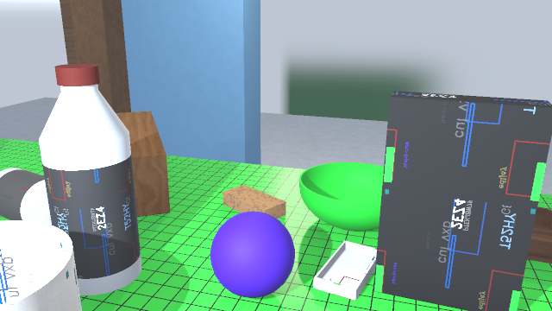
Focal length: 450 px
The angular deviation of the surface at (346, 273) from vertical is 90°.
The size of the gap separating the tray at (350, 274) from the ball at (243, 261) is 2.2cm.
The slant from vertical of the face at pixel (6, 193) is 31°.
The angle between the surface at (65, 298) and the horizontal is 90°.
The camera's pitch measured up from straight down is 72°.
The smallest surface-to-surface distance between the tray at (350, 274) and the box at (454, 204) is 0.5cm.
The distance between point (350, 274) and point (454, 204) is 11.3cm.
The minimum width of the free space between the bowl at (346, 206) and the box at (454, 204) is 4.6cm.
